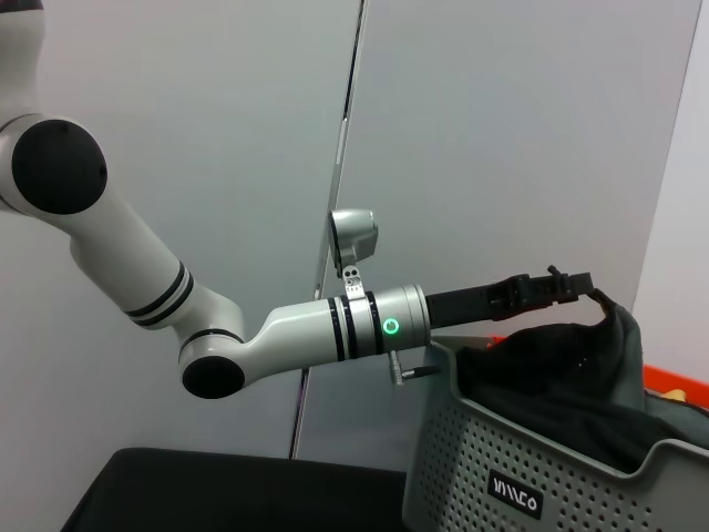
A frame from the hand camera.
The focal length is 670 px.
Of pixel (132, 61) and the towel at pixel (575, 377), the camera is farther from pixel (132, 61).
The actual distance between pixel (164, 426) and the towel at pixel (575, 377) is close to 449 millimetres.
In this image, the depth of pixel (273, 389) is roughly 778 millimetres.
